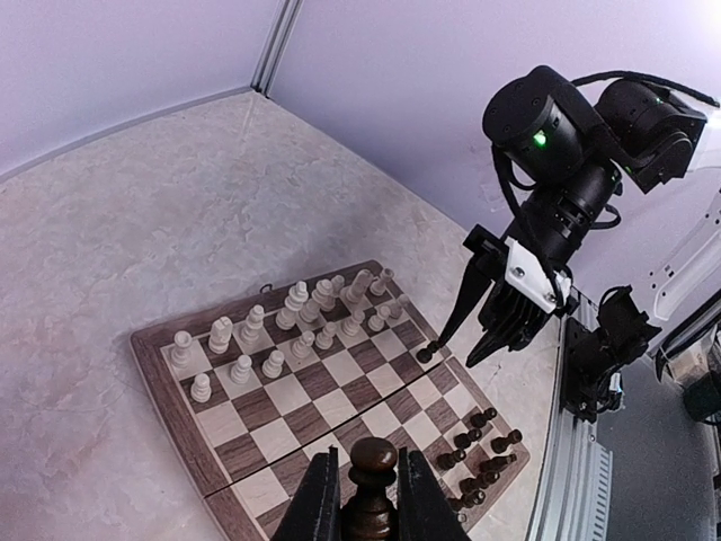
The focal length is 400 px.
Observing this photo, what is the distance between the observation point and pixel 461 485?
0.313 metres

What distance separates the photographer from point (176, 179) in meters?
0.457

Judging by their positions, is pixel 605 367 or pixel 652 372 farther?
pixel 652 372

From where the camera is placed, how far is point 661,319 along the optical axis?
415mm

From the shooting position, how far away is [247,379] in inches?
11.88

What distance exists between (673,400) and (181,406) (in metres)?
0.865

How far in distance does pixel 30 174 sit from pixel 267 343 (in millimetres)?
366

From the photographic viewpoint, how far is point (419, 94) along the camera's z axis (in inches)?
25.93

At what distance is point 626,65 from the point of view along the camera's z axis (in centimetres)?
47.3

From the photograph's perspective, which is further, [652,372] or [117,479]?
[652,372]

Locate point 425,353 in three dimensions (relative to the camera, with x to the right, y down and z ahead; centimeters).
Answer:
(6.0, 7.8, 36.9)

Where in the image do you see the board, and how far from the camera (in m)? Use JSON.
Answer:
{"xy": [304, 395], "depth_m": 0.317}

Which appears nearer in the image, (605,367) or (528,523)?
(528,523)

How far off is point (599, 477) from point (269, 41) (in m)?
0.927

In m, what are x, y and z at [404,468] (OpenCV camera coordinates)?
(0.010, 0.045, 0.083)

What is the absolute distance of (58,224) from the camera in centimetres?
33.6

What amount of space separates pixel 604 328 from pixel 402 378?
33.2 centimetres

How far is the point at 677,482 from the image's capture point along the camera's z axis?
1.496 ft
